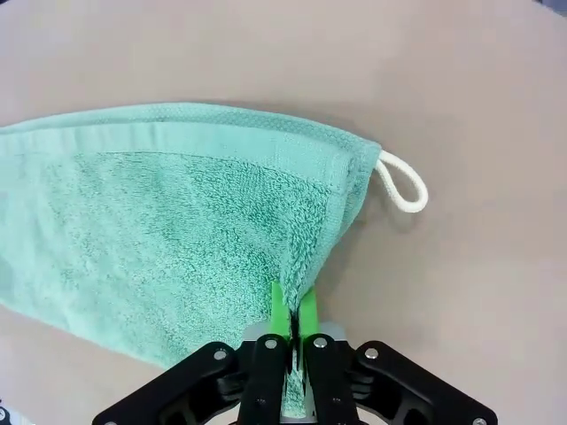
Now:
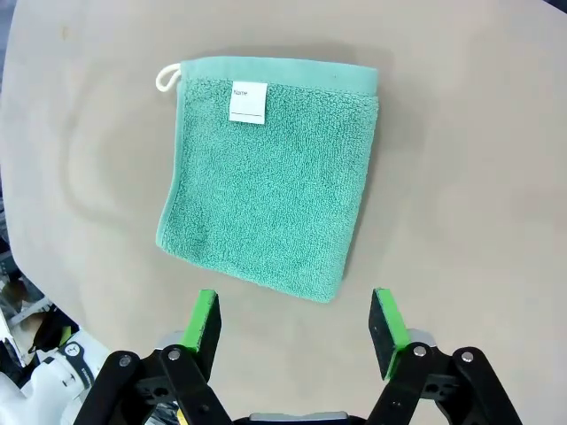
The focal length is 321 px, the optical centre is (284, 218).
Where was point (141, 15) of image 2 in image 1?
out of view
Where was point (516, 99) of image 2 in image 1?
[233, 83]
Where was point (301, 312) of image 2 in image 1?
[107, 366]
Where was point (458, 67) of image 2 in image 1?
[155, 72]
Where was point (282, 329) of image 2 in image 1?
[103, 383]
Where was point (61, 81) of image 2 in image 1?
out of view
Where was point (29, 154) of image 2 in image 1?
out of view
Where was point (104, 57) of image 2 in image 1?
out of view
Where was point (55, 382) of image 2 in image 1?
out of view
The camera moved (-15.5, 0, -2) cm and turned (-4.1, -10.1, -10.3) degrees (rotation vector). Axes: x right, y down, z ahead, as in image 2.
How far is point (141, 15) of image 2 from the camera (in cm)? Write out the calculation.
Match in image 1: out of view, so can't triangulate
Estimated depth ≈ 26.4 cm
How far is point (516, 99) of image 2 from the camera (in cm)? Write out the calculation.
Match in image 1: (233, 83)
Lens distortion: too large to triangulate
Estimated depth ≈ 18.0 cm
